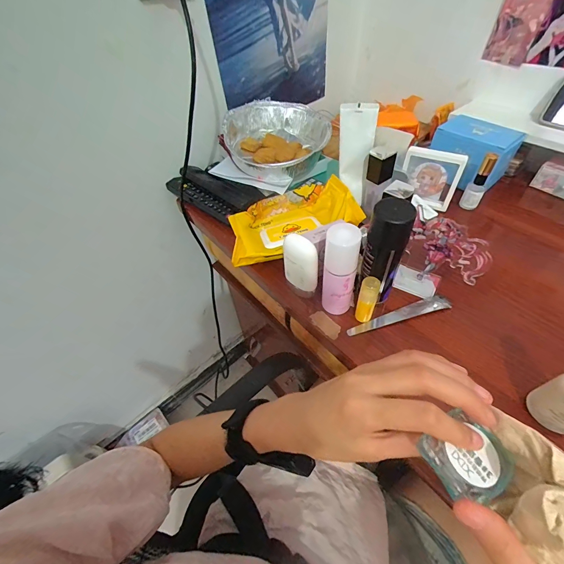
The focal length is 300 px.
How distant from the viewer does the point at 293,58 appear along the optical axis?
62.3 cm

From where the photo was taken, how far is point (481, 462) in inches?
7.10

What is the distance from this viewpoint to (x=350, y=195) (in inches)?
18.74

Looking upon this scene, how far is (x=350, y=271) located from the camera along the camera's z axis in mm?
338

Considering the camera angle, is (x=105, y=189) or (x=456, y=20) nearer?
(x=105, y=189)

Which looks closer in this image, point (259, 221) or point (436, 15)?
point (259, 221)

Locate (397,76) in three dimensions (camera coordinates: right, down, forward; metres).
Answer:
(0.277, -0.493, 0.724)

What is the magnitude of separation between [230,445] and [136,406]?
33.09 inches

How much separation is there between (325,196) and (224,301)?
57.7 cm

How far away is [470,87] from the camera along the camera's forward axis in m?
0.607

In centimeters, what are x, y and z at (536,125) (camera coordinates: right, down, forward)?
(45.9, -28.2, 54.4)

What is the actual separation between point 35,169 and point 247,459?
0.341 meters

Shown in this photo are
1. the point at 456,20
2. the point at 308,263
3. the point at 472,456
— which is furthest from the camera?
the point at 456,20

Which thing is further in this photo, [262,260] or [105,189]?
[105,189]

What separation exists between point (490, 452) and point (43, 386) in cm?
96.2

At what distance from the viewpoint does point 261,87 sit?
24.25 inches

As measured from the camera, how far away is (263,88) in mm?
621

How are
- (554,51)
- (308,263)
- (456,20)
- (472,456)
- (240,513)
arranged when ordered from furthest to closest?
(456,20) > (554,51) > (240,513) > (308,263) > (472,456)

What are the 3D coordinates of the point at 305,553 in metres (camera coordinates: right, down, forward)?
(0.028, 0.322, 0.359)

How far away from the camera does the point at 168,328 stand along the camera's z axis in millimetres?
933

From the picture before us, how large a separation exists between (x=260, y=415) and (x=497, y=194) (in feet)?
2.056

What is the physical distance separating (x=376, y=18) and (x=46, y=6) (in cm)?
70.1

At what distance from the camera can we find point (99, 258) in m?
0.614
